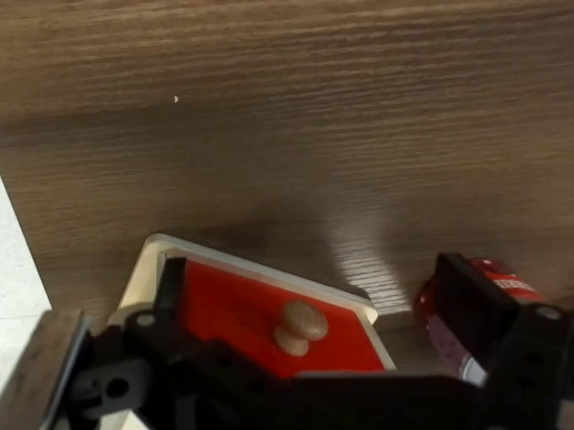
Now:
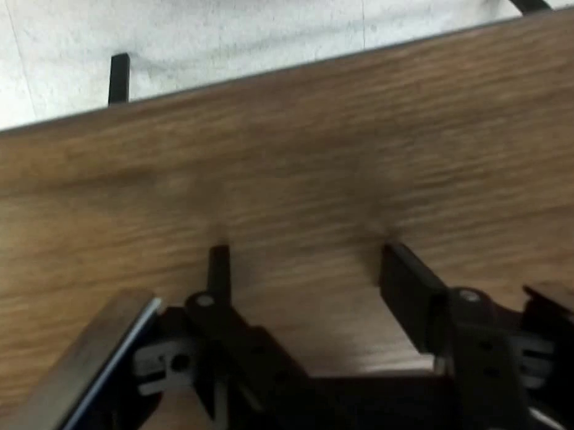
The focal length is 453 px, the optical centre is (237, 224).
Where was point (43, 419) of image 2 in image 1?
on the gripper
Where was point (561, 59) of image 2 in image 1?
out of view
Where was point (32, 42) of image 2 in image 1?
out of view
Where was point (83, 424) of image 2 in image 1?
on the gripper
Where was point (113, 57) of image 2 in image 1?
out of view
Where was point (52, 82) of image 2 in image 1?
out of view
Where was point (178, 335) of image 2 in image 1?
on the gripper
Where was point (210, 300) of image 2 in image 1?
on the gripper
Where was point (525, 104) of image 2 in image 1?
out of view
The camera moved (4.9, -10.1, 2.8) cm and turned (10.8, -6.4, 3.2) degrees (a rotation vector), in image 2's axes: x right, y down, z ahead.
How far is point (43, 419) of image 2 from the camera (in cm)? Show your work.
Match in image 1: it moves with the camera, so can't triangulate
Depth by eye ≈ 8.2 cm
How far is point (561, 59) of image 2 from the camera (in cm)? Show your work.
Match in image 1: out of view, so can't triangulate
Depth by eye ≈ 13.9 cm
